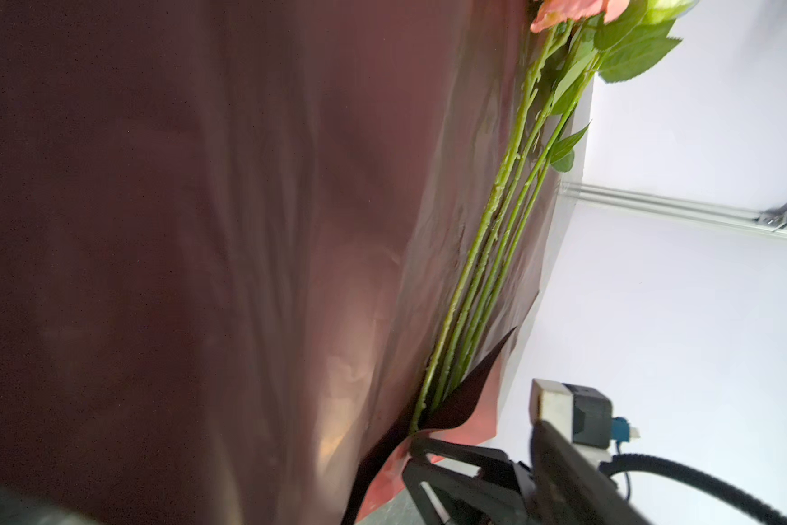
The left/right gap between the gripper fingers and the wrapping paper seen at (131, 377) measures 68 millimetres to the left.
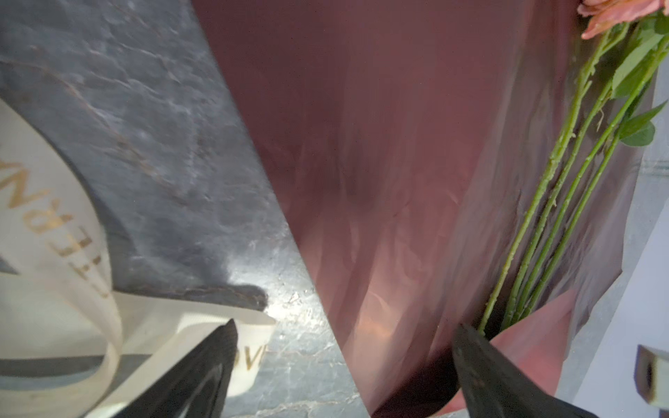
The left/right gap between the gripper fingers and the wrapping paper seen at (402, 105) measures 39 millimetres to the right.
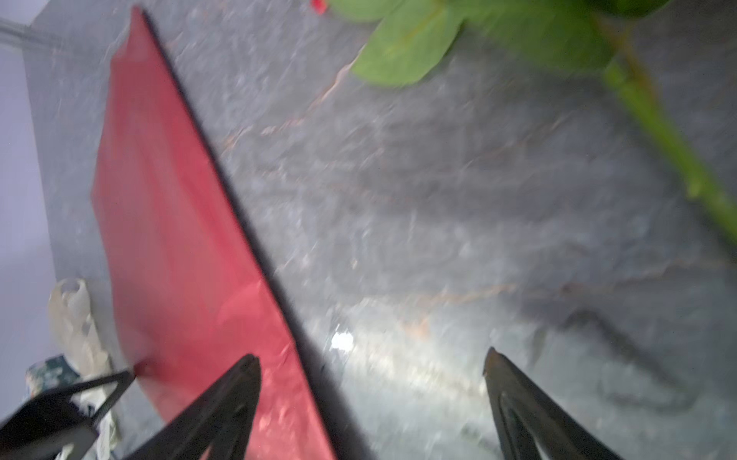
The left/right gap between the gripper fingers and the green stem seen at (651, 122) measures 94 millimetres to the right.
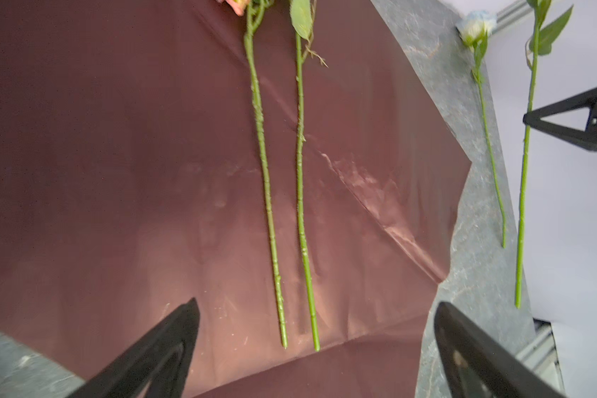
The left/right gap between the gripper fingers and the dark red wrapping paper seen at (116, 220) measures 148 millimetres to the left.
